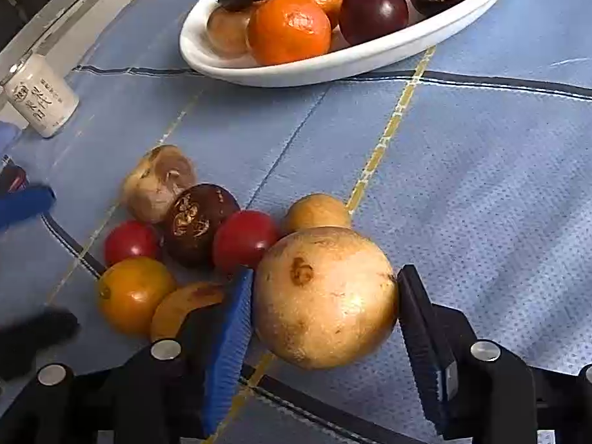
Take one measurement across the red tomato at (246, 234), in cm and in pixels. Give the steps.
Real size ≈ 2.9 cm
Edge pixels: (218, 269), (265, 213)
Size in pixels = √((265 − 218)² + (269 − 213)²) = 73 px
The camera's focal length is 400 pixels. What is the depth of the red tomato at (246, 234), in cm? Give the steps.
Distance = focal length × real size ÷ size in pixels = 400 × 2.9 ÷ 73 = 15.9 cm
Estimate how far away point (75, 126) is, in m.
0.36
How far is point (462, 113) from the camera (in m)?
0.18
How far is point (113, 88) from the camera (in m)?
0.37
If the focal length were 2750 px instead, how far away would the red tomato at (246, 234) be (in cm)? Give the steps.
Distance = focal length × real size ÷ size in pixels = 2750 × 2.9 ÷ 73 = 109.2 cm
